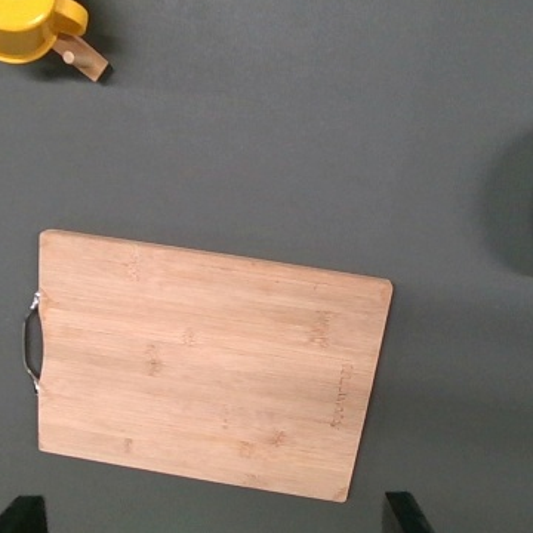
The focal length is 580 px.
Query: How far do the fingertips need to slide left or right to match up with the wooden cutting board at (205, 366)?
Result: Taken left-right from the claw, the wooden cutting board at (205, 366) is located 3.7 cm to the left.
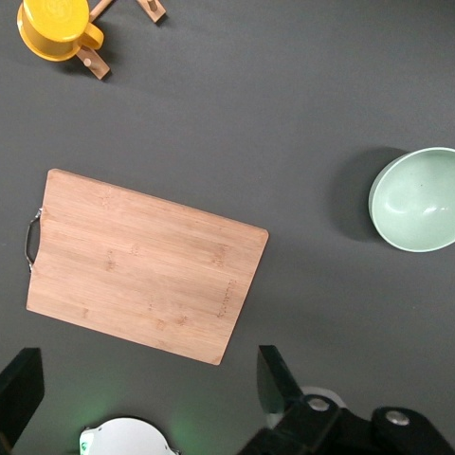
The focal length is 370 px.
Query: How far do the fingertips need to slide left or right to match up with the wooden cutting board at (149, 270)?
Result: Taken left-right from the claw, the wooden cutting board at (149, 270) is located 2.9 cm to the left.
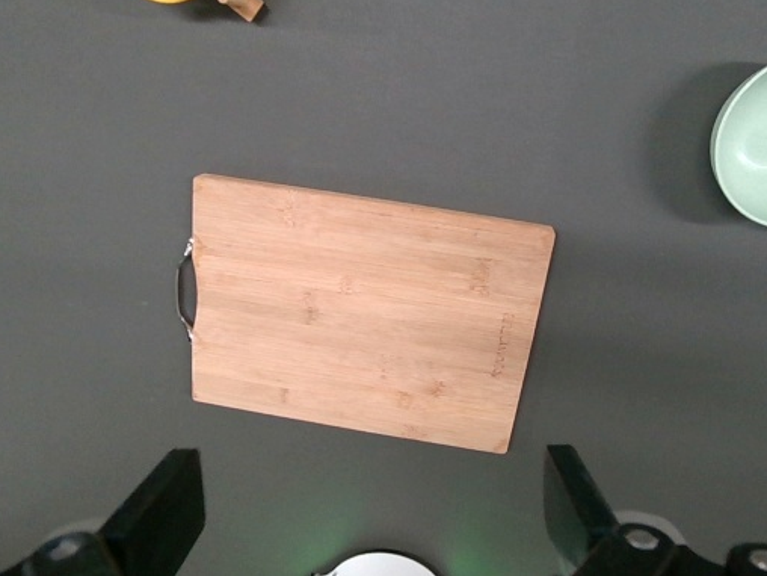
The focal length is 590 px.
Query: How far do the fingertips need to slide left or right to match up with the wooden cutting board at (375, 316)?
Result: Taken left-right from the claw, the wooden cutting board at (375, 316) is located 2.6 cm to the left.
